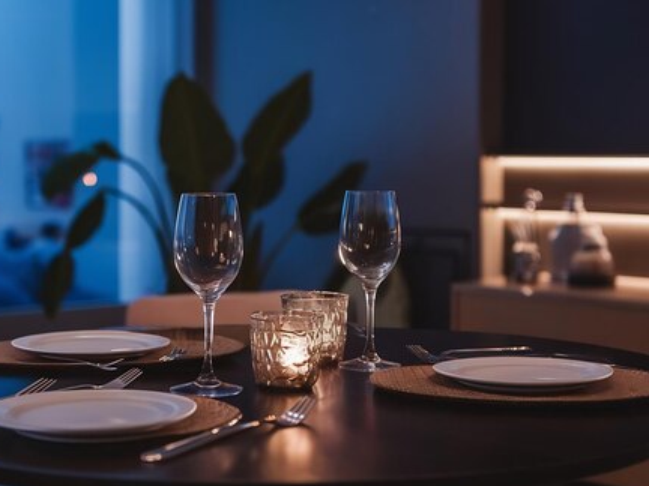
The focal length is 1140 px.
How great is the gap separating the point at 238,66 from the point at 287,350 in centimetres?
387

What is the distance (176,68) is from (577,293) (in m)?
2.64

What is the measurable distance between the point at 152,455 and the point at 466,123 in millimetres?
3243

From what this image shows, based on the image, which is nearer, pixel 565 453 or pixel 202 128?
pixel 565 453

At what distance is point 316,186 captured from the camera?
4747 mm

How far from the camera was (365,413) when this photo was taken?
125cm

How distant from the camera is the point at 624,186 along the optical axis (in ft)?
11.7

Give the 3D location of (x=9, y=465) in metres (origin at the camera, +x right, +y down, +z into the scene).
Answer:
(-0.28, 0.20, 1.00)

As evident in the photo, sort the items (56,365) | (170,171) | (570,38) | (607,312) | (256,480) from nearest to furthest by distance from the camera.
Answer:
(256,480), (56,365), (607,312), (570,38), (170,171)

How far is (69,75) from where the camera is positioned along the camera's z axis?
15.9ft

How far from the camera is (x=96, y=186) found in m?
4.95

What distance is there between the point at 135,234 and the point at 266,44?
3.38ft

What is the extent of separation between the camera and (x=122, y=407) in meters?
1.19

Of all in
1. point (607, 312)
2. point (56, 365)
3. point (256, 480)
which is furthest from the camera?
point (607, 312)

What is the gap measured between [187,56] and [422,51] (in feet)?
4.59

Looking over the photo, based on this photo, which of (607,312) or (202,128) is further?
(202,128)

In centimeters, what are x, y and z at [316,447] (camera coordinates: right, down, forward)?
(-1, 20, 109)

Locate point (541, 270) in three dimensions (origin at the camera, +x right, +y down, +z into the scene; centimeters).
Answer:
(72, 9, 379)

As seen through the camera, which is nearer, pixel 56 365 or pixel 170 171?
pixel 56 365

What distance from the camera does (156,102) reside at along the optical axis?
5.13m

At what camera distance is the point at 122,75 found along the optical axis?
5037 millimetres

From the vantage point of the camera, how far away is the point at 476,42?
12.3ft

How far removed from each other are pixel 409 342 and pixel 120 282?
345cm
